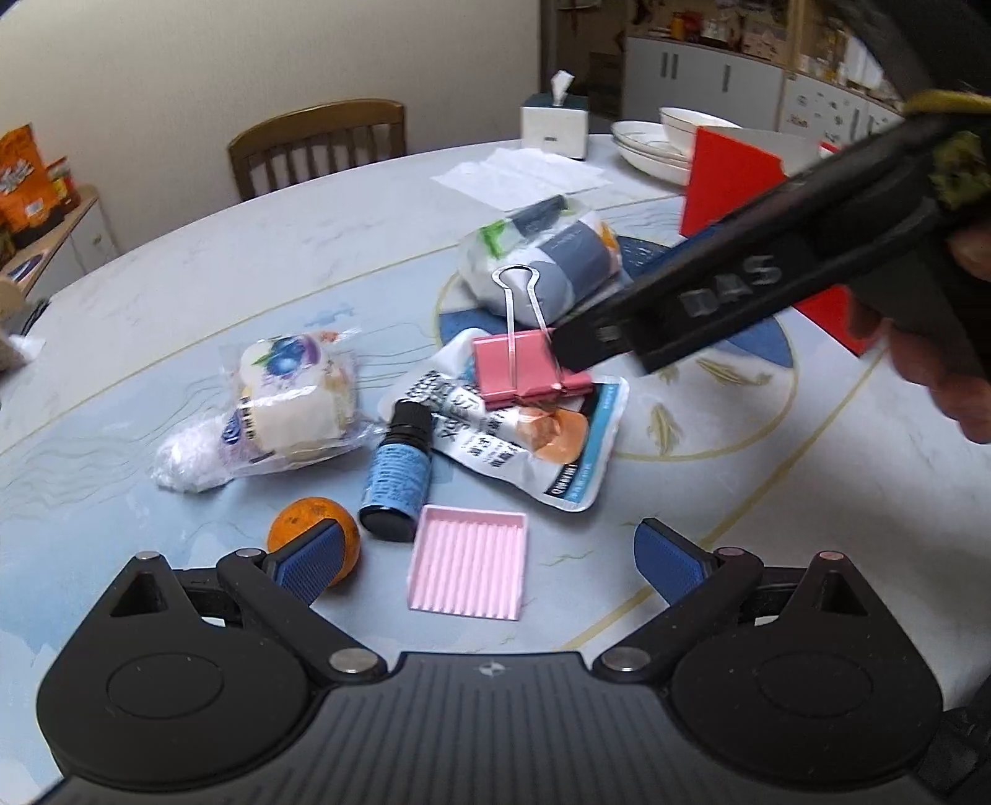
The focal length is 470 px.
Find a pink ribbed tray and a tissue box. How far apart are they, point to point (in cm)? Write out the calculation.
Pink ribbed tray: at (469, 564), depth ≈ 17.2 cm
Tissue box: at (555, 124), depth ≈ 51.0 cm
Gap across the image ≈ 43.8 cm
Depth gap = 51.0 - 17.2 = 33.8 cm
Distance = √(gap across the image² + depth gap²) = √(43.8² + 33.8²) = 55.3 cm
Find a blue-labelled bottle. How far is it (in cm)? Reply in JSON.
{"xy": [397, 477], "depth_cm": 17.7}
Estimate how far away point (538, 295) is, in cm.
26.3
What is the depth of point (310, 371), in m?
0.190
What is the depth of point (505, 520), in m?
0.182
